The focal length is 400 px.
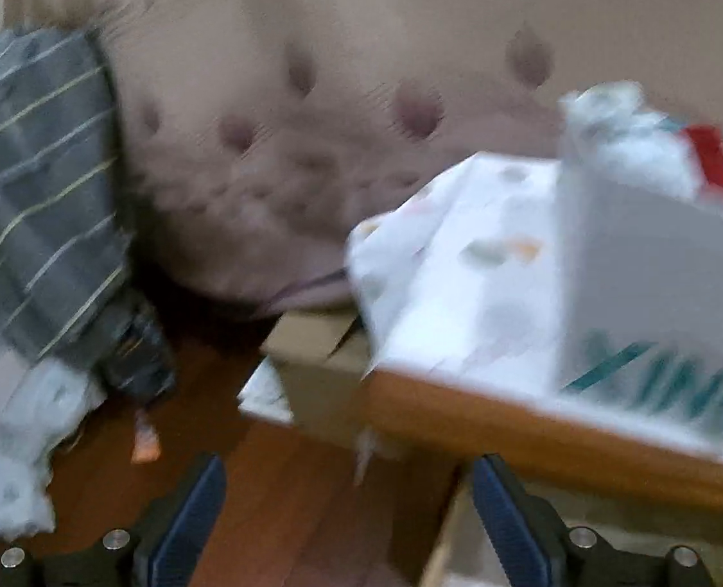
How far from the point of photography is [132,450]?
718mm

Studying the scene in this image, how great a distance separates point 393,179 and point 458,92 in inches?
6.07

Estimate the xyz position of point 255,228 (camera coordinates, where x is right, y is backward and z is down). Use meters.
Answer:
(-0.179, -0.659, -0.116)

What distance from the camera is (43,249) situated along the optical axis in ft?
1.786

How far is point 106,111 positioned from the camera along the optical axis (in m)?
0.658

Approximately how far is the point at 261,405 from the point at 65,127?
0.737m

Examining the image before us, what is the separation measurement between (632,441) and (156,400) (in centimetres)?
93.8

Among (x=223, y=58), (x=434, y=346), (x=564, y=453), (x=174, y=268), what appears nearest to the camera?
(x=564, y=453)

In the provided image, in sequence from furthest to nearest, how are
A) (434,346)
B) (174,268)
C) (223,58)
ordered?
1. (174,268)
2. (223,58)
3. (434,346)

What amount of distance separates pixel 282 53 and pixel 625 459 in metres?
0.559

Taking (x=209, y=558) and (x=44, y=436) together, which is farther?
(x=44, y=436)

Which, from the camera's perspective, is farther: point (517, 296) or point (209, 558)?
point (209, 558)

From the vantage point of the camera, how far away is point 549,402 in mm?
170

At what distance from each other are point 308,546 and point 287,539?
3.8 centimetres

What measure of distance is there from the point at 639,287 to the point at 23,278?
82.1 cm

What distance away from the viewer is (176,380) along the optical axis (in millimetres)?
878

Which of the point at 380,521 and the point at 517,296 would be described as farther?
the point at 380,521

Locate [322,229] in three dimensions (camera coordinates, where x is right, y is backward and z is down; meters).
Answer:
(-0.061, -0.626, -0.103)

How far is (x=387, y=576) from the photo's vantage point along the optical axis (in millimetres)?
492

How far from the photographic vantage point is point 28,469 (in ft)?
1.919

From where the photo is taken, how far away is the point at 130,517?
1.919 ft

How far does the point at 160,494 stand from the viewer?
0.631 m

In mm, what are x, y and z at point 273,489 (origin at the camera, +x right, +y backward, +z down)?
(-159, -635, 347)
